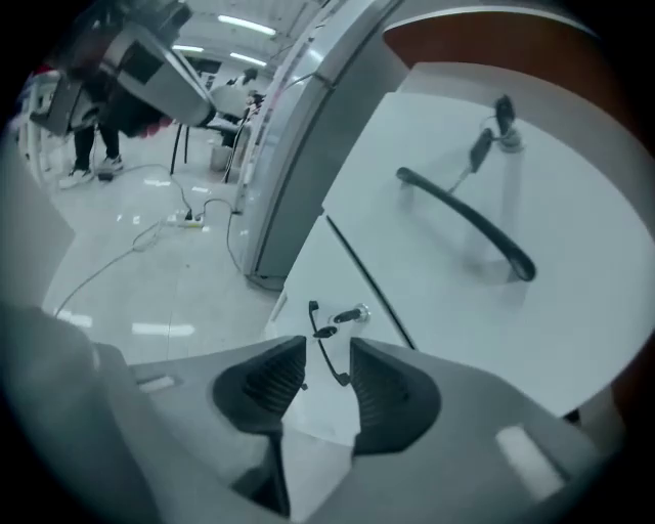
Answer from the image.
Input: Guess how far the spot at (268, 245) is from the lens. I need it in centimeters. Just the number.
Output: 50.2
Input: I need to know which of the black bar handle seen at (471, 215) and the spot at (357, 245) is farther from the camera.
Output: spot at (357, 245)
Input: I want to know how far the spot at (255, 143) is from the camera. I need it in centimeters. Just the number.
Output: 64.2
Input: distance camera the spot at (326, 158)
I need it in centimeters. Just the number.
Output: 35.9
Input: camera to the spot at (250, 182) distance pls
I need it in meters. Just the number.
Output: 0.657
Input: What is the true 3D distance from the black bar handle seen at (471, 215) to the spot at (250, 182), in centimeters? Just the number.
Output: 83.5
